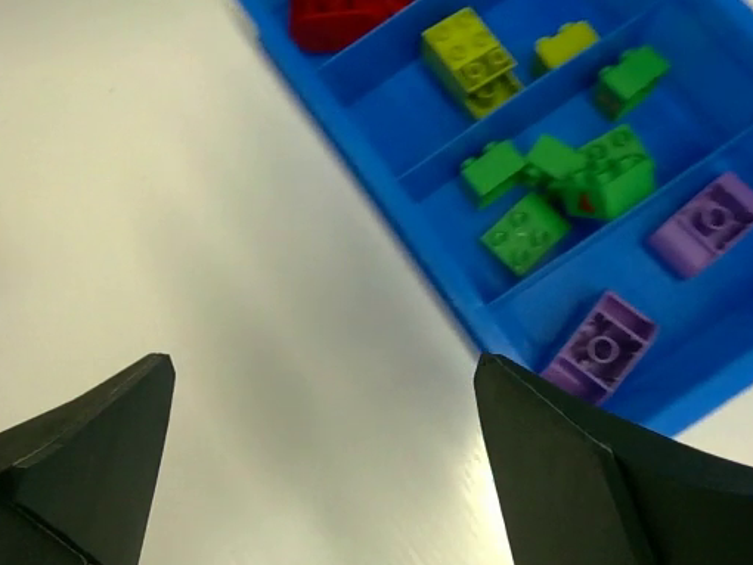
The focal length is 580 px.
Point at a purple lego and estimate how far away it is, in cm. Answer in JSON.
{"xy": [725, 211], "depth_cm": 31.6}
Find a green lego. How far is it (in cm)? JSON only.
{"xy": [527, 232], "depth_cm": 33.4}
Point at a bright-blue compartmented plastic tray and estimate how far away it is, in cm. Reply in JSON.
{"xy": [718, 115], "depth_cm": 32.3}
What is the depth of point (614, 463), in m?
0.080
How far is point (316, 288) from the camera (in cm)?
37.0
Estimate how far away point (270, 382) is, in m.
0.364
